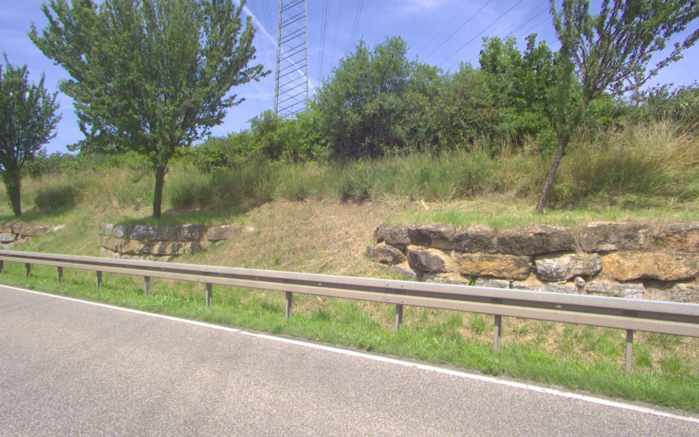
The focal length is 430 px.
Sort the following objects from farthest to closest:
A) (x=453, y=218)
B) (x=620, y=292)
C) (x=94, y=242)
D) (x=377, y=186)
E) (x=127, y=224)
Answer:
1. (x=94, y=242)
2. (x=127, y=224)
3. (x=377, y=186)
4. (x=453, y=218)
5. (x=620, y=292)

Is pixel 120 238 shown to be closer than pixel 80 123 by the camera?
No

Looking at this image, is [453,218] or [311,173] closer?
[453,218]

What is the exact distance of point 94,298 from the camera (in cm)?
903

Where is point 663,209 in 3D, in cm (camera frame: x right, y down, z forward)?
(557, -15, 743)

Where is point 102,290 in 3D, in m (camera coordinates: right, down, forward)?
(-5.29, 1.48, 9.37)

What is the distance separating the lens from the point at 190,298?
8.56 metres

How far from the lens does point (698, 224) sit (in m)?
6.11

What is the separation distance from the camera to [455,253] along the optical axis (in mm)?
7529

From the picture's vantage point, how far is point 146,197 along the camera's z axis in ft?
59.1

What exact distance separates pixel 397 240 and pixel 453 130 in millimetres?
4834

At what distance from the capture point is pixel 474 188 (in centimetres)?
1029

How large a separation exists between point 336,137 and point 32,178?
21501mm

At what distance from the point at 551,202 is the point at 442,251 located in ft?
9.50

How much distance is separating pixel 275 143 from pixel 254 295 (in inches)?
364

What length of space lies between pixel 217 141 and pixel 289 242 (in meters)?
9.42

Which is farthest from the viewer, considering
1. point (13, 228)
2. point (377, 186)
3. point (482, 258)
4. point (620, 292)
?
point (13, 228)

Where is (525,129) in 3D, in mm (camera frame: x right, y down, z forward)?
(4525, -2182, 10872)

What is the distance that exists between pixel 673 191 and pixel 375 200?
6553mm

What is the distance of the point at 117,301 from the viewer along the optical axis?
8.55 metres

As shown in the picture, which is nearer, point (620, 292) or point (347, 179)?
point (620, 292)

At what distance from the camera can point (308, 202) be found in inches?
511

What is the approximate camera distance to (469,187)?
10.3 m
